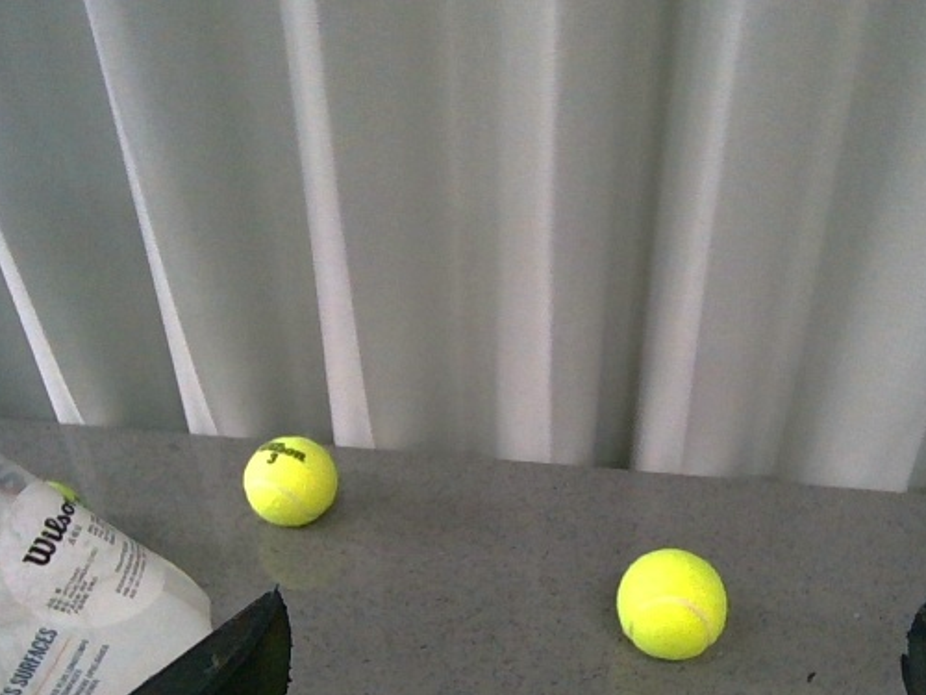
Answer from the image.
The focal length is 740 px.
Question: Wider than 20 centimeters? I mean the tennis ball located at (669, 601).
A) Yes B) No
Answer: B

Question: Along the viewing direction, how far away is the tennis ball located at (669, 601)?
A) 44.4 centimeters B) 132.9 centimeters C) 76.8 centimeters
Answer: A

